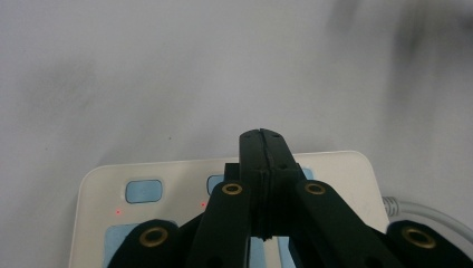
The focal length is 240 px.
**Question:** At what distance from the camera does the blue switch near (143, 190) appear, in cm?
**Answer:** Its depth is about 12.8 cm.

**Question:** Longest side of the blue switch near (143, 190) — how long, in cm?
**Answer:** Maybe 1.8 cm.

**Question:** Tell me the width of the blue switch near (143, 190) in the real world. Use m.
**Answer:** Maybe 0.012 m.

